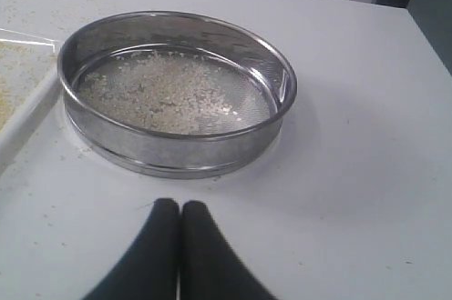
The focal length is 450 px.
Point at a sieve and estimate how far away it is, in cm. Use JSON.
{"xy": [176, 95], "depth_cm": 42.9}
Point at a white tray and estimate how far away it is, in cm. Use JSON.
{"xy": [28, 69], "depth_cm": 44.4}
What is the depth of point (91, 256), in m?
0.28
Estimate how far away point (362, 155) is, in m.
0.38
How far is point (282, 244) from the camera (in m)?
0.30
